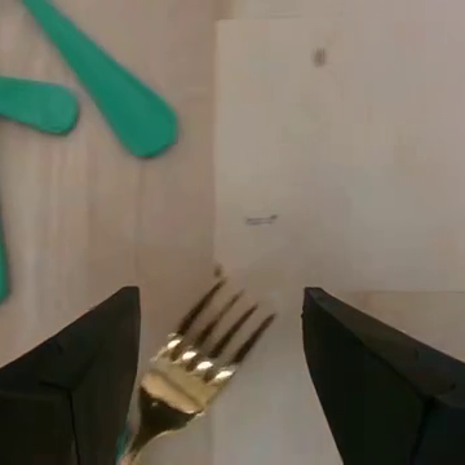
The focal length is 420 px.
Centring the teal handle seen at [39, 103] horizontally in the photo means moving it to the right.
The vertical direction in the picture that takes the green handle seen at [140, 115] to the fork seen at [187, 375] is down.
To reach the fork seen at [187, 375], the teal handle seen at [39, 103] would have to move horizontally in the image, toward the right.
To reach the teal handle seen at [39, 103], the green handle seen at [140, 115] would have to move horizontally in the image, toward the left.
Toward the teal handle seen at [39, 103], the fork seen at [187, 375] must move in the image in this vertical direction: up.
